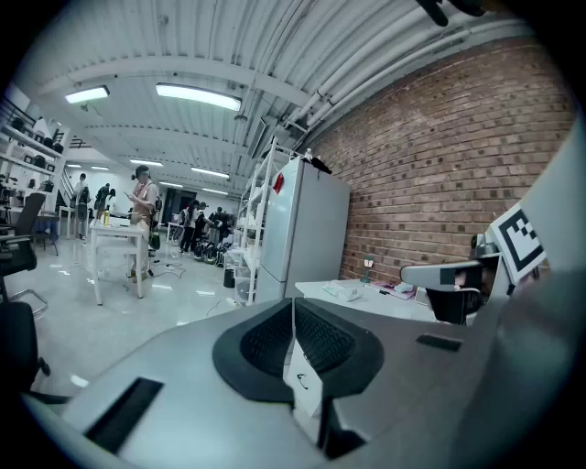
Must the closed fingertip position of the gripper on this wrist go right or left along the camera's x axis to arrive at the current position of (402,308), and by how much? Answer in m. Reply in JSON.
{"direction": "right", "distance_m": 0.472}

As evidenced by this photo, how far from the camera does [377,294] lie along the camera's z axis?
629mm

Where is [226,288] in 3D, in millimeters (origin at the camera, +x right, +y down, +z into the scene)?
(-1036, 887, 1991)

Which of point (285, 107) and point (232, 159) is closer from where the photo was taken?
point (285, 107)

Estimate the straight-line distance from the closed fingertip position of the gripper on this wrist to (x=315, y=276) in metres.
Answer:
0.933

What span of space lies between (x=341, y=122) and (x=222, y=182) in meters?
3.643

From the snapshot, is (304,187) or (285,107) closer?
(304,187)

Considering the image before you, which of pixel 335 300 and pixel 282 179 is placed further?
pixel 282 179

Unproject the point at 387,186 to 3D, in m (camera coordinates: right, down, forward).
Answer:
(0.707, -0.340, 0.878)

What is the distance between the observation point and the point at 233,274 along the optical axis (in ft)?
6.912

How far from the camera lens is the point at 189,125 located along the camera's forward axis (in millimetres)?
2094

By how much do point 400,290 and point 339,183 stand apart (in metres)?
0.864

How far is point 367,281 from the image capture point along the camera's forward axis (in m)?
0.844

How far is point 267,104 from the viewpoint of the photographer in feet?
5.627

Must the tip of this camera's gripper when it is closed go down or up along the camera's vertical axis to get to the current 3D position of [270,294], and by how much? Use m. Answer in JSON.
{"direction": "down", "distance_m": 0.395}

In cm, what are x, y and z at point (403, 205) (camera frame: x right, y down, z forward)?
(73.9, -17.7, 76.7)

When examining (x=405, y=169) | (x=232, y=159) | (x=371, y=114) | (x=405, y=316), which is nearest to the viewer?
(x=405, y=316)

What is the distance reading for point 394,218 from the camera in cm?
82.2

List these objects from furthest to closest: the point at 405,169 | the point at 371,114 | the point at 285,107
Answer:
1. the point at 285,107
2. the point at 371,114
3. the point at 405,169

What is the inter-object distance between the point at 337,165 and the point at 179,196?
15.041 ft

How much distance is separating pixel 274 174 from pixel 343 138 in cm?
89.9

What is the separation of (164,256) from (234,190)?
8.342ft

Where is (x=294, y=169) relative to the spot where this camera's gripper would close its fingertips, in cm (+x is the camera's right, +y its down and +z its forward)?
(0.8, -48.4, 78.3)

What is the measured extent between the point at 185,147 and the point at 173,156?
87.1 centimetres

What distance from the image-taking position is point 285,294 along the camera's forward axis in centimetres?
87.8

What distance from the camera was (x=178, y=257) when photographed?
2.714 metres

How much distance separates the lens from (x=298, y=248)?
90.5 cm
